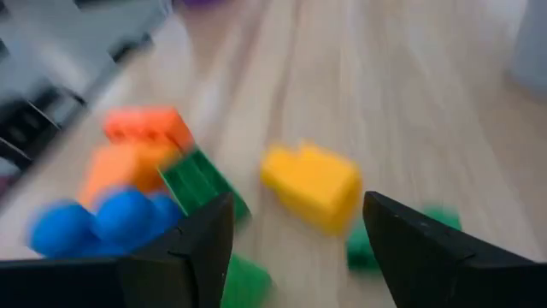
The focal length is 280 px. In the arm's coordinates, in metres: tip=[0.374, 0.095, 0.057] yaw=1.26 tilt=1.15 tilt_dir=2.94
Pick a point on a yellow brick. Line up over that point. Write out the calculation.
Yellow brick: at (312, 185)
Spot straight below the gripper: (321, 261)
Offset right in the picture ≈ 0.002 m
Offset up in the picture ≈ 0.028 m
Picture right, in the arm's axes = (cos(yaw), sin(yaw)) = (cos(1.26), sin(1.26)) = (0.306, 0.952)
Picture up, in the arm's axes = (-sin(yaw), cos(yaw)) = (-0.952, 0.306)
Move = offset right × picture right + offset up × picture up = 0.002 × (0.306, 0.952) + 0.028 × (-0.952, 0.306) = (-0.026, 0.010) m
Target = tip + move = (0.374, 0.095) + (-0.026, 0.010) = (0.348, 0.105) m
Length of the move = √((-0.026)² + 0.010²) = 0.028 m
Already lined up (within 0.02 m)? 0.028 ≥ 0.02, so no
